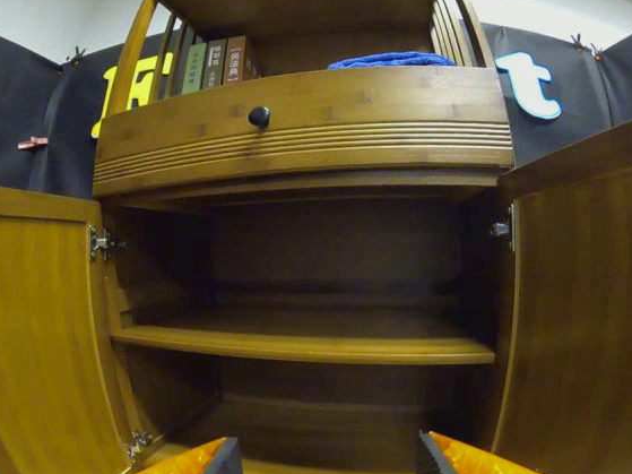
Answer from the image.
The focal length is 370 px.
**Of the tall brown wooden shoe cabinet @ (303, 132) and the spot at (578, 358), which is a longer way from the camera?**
the tall brown wooden shoe cabinet @ (303, 132)

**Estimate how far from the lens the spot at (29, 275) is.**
around 34.5 centimetres

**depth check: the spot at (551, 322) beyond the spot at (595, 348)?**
yes

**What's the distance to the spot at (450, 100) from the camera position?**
around 38.1 centimetres

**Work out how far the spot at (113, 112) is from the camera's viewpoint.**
around 48.6 centimetres

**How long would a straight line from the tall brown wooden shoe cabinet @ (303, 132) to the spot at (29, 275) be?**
around 38.9 centimetres

